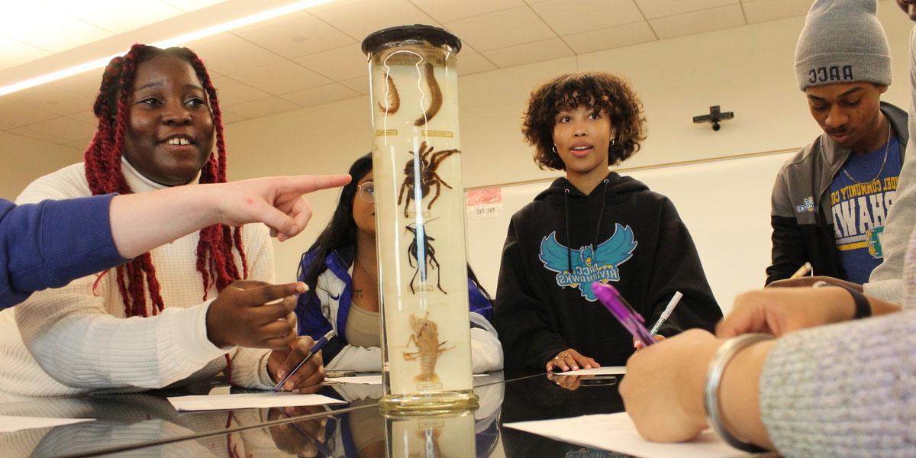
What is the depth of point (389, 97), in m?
0.639
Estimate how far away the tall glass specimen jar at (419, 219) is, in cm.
63.1
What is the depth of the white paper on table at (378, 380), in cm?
116.1
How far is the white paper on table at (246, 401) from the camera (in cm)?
84.2
